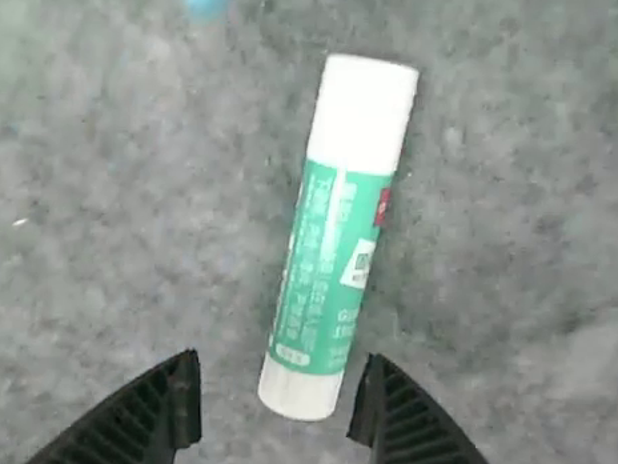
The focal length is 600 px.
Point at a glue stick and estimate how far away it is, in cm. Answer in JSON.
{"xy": [337, 238], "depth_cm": 13.6}
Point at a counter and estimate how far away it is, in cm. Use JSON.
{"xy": [16, 158], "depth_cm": 14.1}
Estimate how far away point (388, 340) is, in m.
0.160
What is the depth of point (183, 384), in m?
0.122
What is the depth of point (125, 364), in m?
0.159
